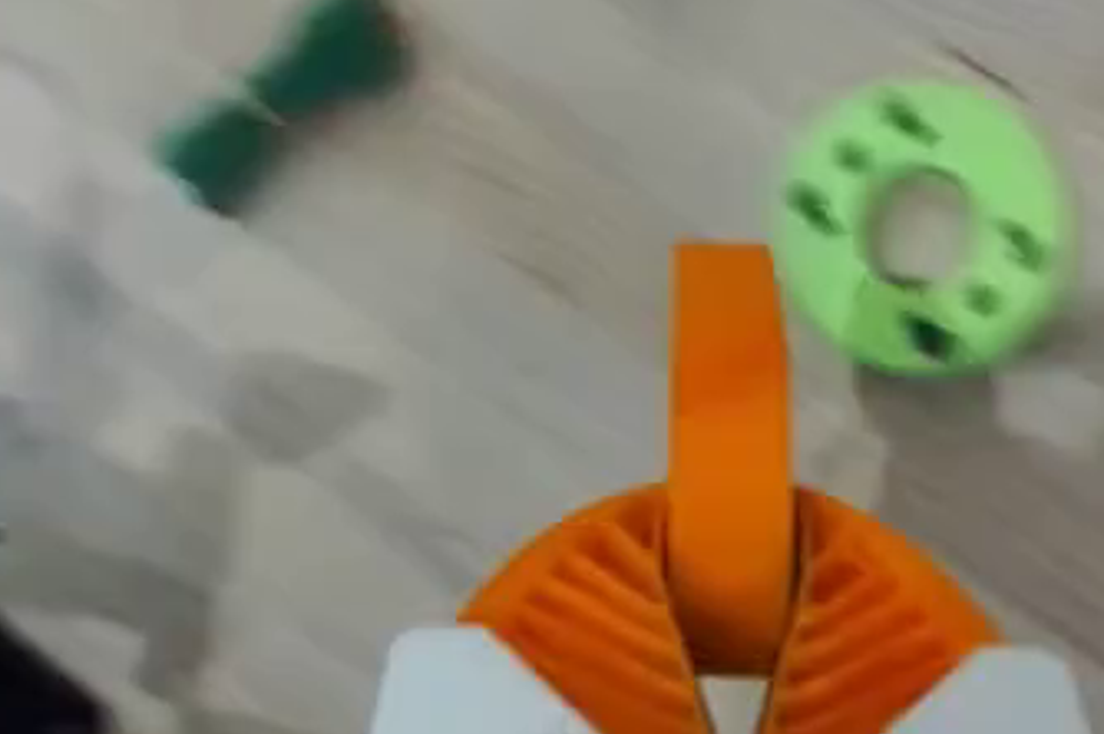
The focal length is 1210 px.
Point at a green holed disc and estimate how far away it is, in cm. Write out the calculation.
Location: (917, 328)
Edge pixels: (775, 226), (1072, 226)
Size in pixels = 1072 − 775 = 297 px
Real size ≈ 9.1 cm
Depth = focal length × real size ÷ size in pixels = 1210 × 9.1 ÷ 297 = 37.1 cm
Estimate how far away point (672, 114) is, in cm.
40.7
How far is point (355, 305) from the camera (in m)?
0.440
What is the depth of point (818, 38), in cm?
39.4
